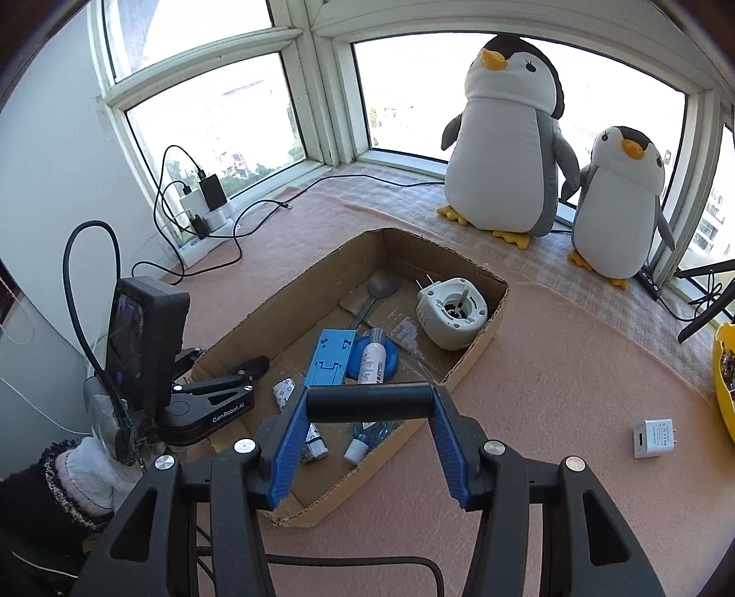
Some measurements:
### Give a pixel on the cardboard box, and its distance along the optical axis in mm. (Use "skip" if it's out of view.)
(294, 285), 272 millimeters

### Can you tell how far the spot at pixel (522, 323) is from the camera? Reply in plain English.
The camera's distance to the spot at pixel (522, 323) comes out to 273 millimeters.

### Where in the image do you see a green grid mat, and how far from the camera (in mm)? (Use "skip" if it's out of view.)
skip

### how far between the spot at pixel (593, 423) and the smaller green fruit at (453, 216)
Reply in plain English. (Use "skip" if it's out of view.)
skip

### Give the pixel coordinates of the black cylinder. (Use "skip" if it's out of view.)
(367, 404)

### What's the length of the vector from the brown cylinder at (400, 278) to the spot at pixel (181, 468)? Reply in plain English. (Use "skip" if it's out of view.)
skip

